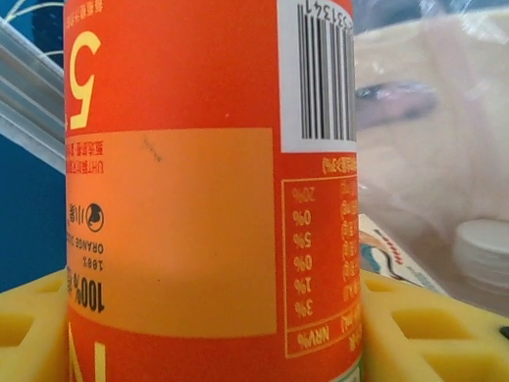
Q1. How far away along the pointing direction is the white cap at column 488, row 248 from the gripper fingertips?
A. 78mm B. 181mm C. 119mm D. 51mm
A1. A

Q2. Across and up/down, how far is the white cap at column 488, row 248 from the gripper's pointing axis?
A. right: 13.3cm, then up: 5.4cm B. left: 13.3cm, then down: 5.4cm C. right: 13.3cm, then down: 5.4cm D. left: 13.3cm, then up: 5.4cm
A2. C

